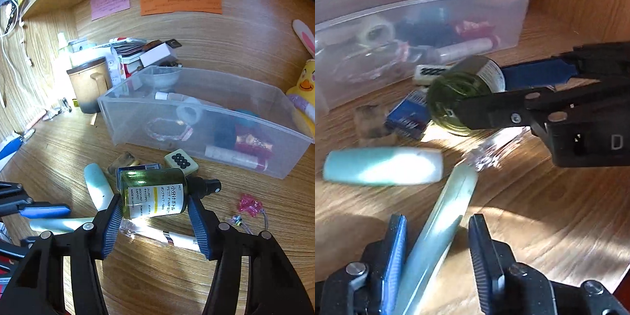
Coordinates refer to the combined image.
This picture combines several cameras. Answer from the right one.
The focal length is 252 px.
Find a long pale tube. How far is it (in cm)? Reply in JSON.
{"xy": [428, 254], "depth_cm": 10.5}
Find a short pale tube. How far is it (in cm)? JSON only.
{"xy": [382, 166], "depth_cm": 13.9}
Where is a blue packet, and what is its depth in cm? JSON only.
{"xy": [406, 114], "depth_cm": 16.4}
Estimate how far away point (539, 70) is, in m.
0.15
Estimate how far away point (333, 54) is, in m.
0.15
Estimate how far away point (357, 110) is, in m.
0.17
